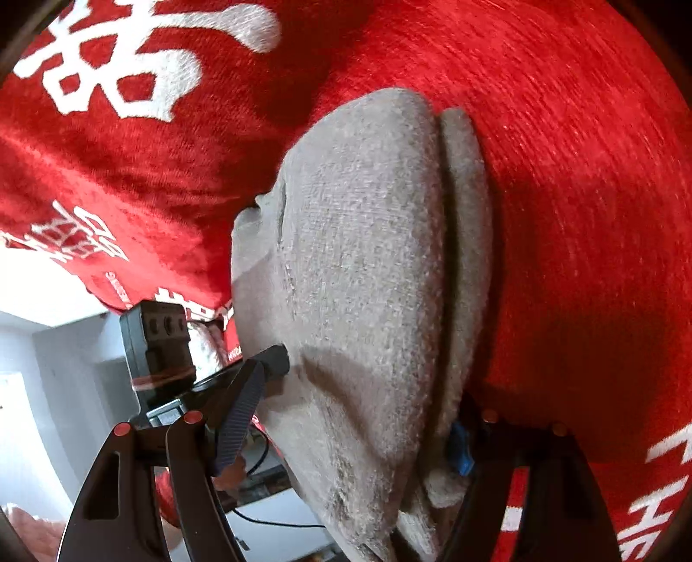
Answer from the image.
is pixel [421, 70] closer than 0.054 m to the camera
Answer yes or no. No
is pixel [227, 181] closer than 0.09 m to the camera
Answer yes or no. No
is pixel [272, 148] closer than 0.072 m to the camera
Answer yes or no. No
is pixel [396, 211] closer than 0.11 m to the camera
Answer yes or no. Yes
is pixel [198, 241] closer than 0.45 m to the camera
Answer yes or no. Yes
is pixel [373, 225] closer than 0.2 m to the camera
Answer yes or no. Yes
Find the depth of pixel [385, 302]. 0.081 m
